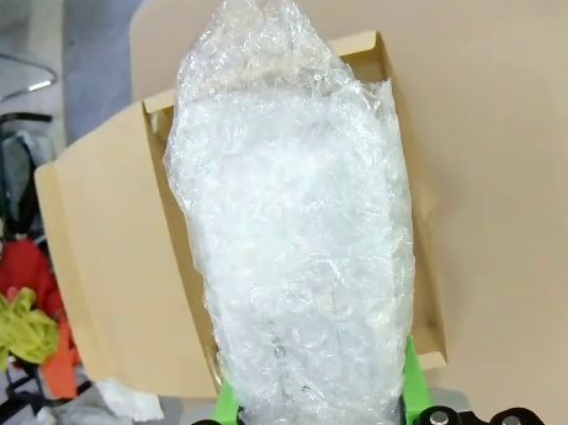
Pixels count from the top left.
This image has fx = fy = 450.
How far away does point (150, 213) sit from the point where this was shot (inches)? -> Around 13.2 inches
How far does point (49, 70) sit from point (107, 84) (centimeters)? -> Around 29.4 centimeters
